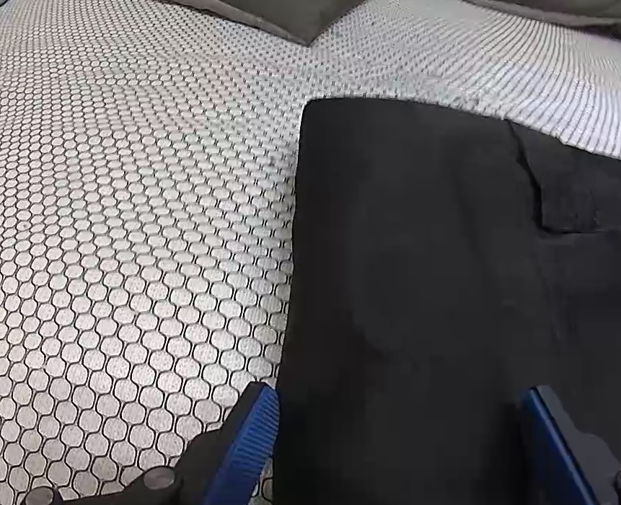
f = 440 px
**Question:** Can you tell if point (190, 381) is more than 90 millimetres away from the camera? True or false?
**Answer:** true

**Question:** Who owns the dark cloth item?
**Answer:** Can't tell from the photo.

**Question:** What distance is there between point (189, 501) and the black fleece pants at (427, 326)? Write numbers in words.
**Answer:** ninety-six millimetres

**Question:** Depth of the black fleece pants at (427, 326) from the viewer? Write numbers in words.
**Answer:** one hundred forty-one millimetres

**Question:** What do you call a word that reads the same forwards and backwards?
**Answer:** A palindrome.

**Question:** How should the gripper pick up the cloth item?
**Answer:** Pinch a folded edge gently and lift slowly so that it doesn't unfold.

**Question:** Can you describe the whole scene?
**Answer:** A piece of black fabric, which looks like a folded garment, lies on a pale surface with a honeycomb pattern. Two gripper fingers with blue pads reach in from the bottom, and parts of dark grey items show along the top edge.

